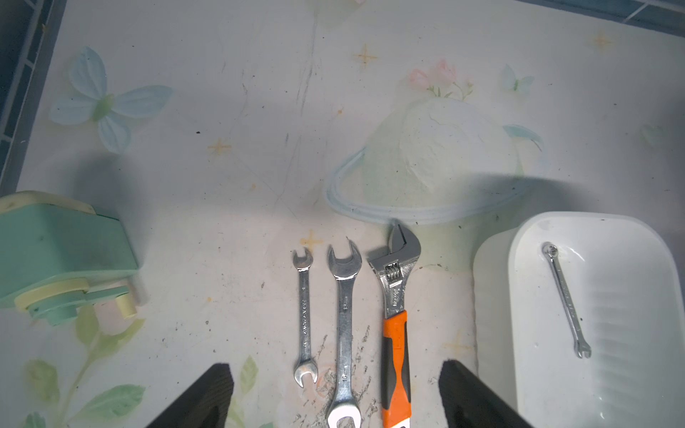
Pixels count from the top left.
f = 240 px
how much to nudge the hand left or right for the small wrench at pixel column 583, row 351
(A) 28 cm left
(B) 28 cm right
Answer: B
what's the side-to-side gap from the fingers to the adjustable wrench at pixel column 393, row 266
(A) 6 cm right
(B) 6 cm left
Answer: A
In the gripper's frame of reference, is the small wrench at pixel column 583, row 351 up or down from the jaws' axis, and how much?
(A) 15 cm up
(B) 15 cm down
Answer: B
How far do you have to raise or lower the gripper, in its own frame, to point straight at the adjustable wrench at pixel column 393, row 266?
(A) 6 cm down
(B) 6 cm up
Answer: A
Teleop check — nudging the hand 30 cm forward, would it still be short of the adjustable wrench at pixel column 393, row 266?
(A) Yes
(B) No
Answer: B
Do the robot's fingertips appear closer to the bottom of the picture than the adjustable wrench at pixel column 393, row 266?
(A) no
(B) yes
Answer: B
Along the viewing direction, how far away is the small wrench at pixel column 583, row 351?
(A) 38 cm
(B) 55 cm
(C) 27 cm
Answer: C
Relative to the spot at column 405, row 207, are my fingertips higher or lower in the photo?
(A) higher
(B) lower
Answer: B
